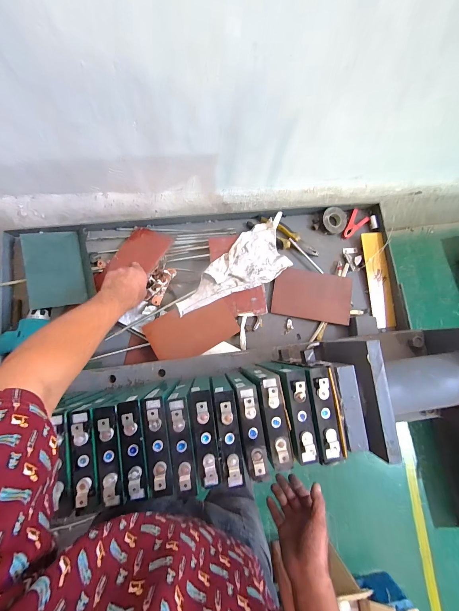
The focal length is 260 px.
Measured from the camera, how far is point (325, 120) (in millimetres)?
966

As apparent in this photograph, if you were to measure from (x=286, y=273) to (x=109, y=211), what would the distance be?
3.308 ft

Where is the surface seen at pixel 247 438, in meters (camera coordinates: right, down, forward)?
(0.026, 0.195, 0.380)

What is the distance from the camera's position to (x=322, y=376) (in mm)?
400

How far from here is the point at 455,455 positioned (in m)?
1.311

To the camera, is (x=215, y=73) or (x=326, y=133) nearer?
(x=215, y=73)

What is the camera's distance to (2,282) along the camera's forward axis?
0.645m

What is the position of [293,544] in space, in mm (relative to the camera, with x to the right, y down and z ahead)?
(109, 408, 443)

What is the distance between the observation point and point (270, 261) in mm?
717

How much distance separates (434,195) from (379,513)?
1709mm

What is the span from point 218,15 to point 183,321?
781 millimetres

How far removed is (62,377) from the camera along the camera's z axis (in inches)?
12.29

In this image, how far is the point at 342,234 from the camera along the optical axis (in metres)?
0.763

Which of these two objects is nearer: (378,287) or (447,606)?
(378,287)

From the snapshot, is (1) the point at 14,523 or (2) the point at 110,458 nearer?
(1) the point at 14,523

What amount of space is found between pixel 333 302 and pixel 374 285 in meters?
0.142

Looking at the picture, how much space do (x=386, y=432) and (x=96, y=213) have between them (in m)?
1.414

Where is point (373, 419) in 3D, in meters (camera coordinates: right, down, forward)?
(0.248, 0.196, 0.445)

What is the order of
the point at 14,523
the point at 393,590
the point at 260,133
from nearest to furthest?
the point at 14,523 < the point at 260,133 < the point at 393,590

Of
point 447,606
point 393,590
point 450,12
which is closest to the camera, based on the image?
point 450,12

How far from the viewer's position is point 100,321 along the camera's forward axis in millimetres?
402

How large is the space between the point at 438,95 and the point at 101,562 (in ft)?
4.834

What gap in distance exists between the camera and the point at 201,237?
733 millimetres
